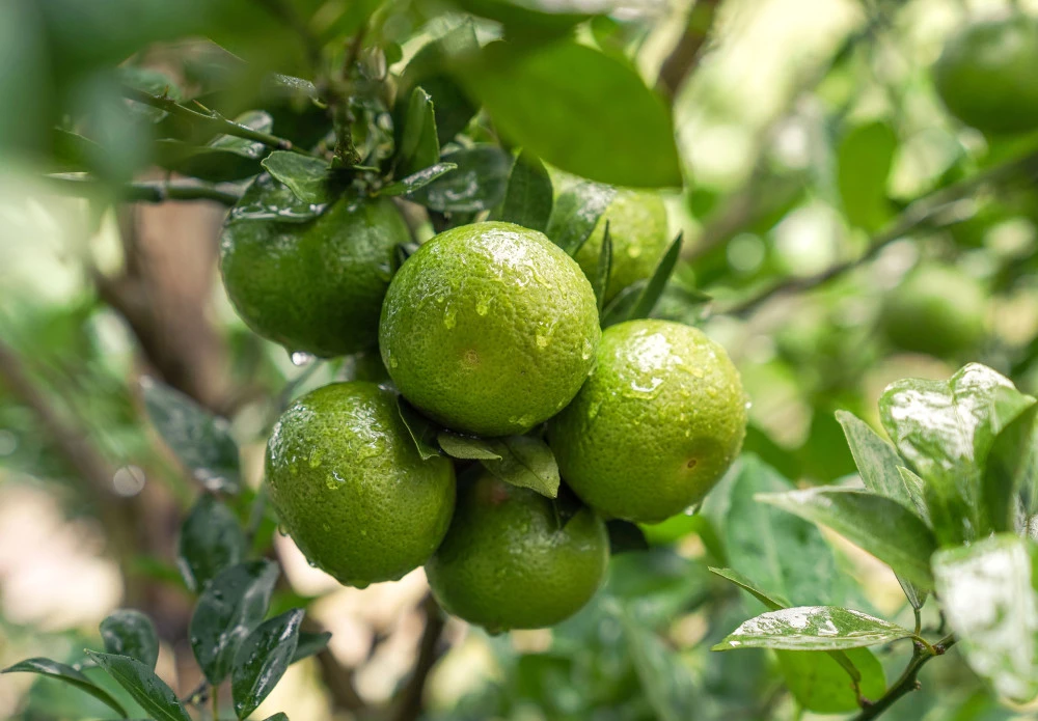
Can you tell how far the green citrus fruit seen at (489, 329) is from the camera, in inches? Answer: Roughly 12.0 in.
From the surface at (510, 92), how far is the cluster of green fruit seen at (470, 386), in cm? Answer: Around 9.6 cm, point to point.
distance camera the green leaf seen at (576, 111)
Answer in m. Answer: 0.231 m, roughly.
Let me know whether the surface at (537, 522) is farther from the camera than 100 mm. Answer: yes
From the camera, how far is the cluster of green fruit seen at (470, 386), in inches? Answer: It's about 12.1 in away.
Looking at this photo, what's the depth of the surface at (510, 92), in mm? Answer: The depth is 230 mm.
